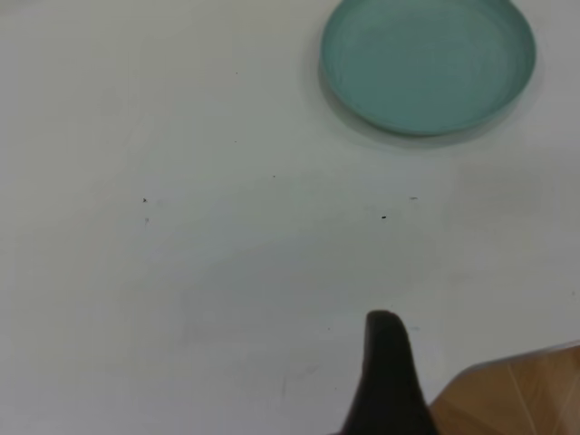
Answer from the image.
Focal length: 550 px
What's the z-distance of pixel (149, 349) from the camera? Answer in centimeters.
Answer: 43.7 cm
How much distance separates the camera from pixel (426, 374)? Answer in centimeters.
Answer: 41.3 cm
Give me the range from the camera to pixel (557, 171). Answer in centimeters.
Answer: 47.9 cm
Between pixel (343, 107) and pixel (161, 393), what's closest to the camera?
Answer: pixel (161, 393)
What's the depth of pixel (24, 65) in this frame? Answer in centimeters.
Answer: 58.1 cm
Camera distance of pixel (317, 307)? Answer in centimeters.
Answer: 44.1 cm
